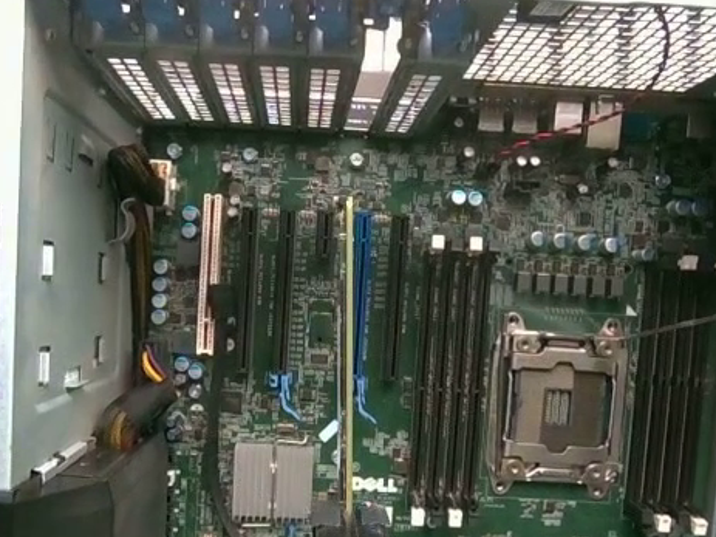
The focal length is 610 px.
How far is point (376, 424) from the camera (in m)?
0.342
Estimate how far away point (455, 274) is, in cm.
33.4
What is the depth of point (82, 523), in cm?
21.7
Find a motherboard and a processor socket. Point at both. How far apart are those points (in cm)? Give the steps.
Motherboard: at (504, 293), depth ≈ 33.8 cm
Processor socket: at (559, 386), depth ≈ 33.8 cm
Difference in the image plane ≈ 6.0 cm
Depth difference = 33.8 − 33.8 = 0.0 cm
Distance = √(difference in the image plane² + depth difference²) = √(6.0² + 0.0²) = 6.0 cm
